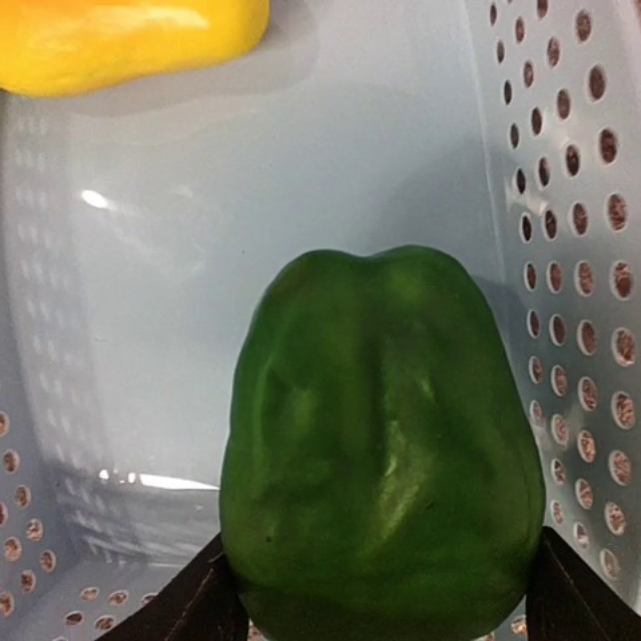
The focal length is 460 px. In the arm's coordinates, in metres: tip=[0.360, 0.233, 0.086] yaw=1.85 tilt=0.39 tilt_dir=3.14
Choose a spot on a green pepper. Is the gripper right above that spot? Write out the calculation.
Green pepper: pixel (382, 490)
Going straight down, the gripper lands at: (388, 553)
Offset right in the picture: about -0.002 m
Offset up in the picture: about 0.026 m
Picture right, in the arm's axes = (cos(yaw), sin(yaw)) = (cos(1.85), sin(1.85)) = (-0.276, 0.961)
Picture up, in the arm's axes = (-sin(yaw), cos(yaw)) = (-0.961, -0.276)
Move = offset right * picture right + offset up * picture up = -0.002 * (-0.276, 0.961) + 0.026 * (-0.961, -0.276) = (-0.024, -0.009) m
New position = tip + move = (0.360, 0.233) + (-0.024, -0.009) = (0.336, 0.224) m
Distance to move = sqrt((-0.024)^2 + (-0.009)^2) = 0.026 m
Lined up (within 0.02 m)? 0.026 >= 0.02, so no
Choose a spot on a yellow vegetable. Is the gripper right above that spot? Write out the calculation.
Yellow vegetable: pixel (35, 47)
Going straight down, the gripper lands at: (388, 553)
Offset right in the picture: about -0.104 m
Offset up in the picture: about 0.135 m
Picture right, in the arm's axes = (cos(yaw), sin(yaw)) = (cos(1.85), sin(1.85)) = (-0.276, 0.961)
Picture up, in the arm's axes = (-sin(yaw), cos(yaw)) = (-0.961, -0.276)
Move = offset right * picture right + offset up * picture up = -0.104 * (-0.276, 0.961) + 0.135 * (-0.961, -0.276) = (-0.101, -0.137) m
New position = tip + move = (0.360, 0.233) + (-0.101, -0.137) = (0.259, 0.096) m
Distance to move = sqrt((-0.101)^2 + (-0.137)^2) = 0.170 m
Lined up (within 0.02 m)? 0.170 >= 0.02, so no
